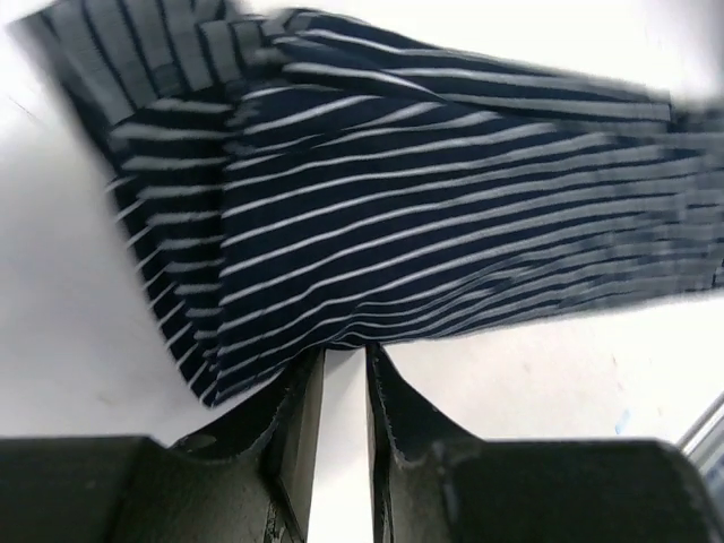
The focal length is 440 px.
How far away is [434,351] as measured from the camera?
7.00 inches

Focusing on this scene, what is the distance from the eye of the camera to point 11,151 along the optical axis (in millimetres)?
99

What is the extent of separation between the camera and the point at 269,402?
0.299ft

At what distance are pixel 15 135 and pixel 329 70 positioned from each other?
7.5 cm

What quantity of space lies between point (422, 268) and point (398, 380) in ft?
0.19

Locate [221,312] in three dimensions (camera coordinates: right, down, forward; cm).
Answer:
(-4.3, 1.1, 12.9)

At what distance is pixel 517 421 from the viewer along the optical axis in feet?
0.72

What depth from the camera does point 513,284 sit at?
0.576ft

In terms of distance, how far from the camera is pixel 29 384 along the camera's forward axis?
11.9 cm

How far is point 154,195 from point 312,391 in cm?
6.4

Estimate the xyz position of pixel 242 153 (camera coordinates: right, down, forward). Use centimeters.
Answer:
(-3.3, -3.2, 11.6)

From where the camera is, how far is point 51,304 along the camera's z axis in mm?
114

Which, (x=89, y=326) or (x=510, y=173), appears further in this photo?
(x=510, y=173)

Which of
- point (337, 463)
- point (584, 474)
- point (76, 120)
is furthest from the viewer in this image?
point (337, 463)

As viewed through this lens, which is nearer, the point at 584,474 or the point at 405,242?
the point at 584,474

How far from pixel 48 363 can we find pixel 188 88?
0.08 m

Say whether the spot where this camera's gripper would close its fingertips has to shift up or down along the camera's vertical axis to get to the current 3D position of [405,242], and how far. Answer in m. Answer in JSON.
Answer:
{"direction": "up", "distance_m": 0.035}

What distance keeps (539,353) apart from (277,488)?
0.17m

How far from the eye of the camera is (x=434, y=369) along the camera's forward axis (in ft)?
0.60

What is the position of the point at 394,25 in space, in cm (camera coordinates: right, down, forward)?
(0.7, -7.0, 12.2)

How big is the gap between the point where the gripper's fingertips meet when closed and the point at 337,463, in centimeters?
6.1

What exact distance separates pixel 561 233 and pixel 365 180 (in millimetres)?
88

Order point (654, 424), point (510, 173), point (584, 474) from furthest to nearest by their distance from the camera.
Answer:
1. point (654, 424)
2. point (510, 173)
3. point (584, 474)

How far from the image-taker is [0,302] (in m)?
0.11

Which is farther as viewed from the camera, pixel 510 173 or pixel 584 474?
pixel 510 173

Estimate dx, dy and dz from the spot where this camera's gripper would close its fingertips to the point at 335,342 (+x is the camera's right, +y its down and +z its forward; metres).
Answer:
(-0.004, -0.001, 0.004)

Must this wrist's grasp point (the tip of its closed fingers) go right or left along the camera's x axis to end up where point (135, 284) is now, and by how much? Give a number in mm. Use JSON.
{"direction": "left", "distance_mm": 56}
